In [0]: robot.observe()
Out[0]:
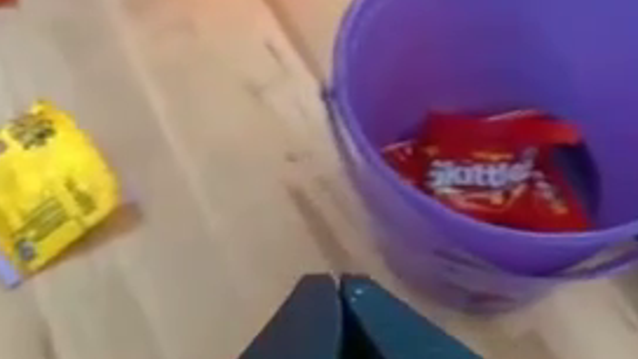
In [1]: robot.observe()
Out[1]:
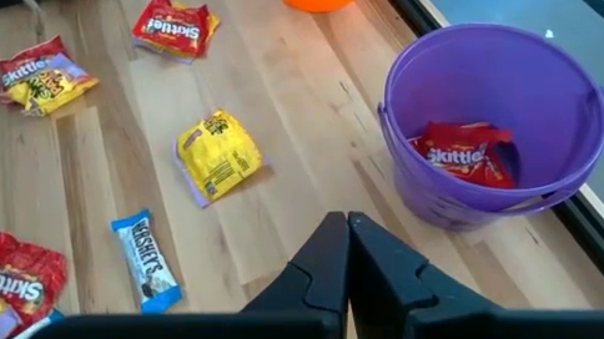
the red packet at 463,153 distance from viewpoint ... 13.9 inches.
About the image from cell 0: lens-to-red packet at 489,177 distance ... 14.3 inches.
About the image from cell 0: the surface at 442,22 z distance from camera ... 13.7 inches.
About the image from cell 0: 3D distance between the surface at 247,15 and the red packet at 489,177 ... 7.0 inches.
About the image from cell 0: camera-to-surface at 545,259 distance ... 10.4 inches.
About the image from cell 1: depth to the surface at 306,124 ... 16.3 inches.
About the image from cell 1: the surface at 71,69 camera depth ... 17.7 inches.
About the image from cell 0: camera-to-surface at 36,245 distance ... 14.4 inches.
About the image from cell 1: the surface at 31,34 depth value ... 20.0 inches.
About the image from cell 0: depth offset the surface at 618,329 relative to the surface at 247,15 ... -3.7 inches.
